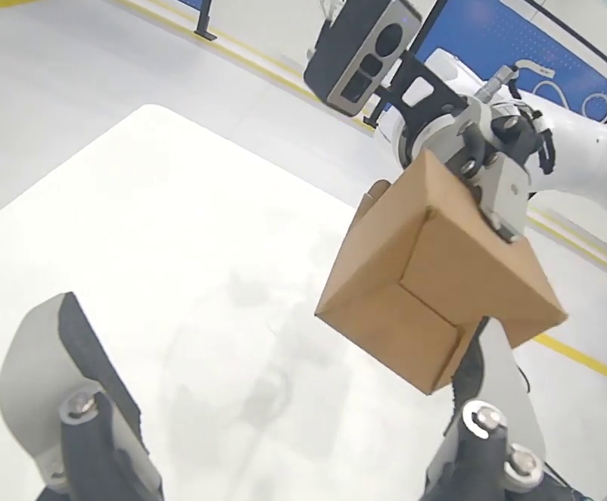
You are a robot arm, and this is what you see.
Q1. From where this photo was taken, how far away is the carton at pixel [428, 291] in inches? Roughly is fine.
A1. 6 inches

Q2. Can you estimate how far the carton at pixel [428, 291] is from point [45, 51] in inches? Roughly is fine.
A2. 92 inches

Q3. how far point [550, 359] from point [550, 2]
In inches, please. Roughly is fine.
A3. 157 inches

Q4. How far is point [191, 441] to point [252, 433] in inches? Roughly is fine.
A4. 2 inches

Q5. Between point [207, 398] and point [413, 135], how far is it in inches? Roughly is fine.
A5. 11 inches

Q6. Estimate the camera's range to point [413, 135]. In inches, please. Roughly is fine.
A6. 12 inches

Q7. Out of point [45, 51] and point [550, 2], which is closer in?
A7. Point [45, 51]

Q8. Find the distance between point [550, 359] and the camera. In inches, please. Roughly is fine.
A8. 71 inches

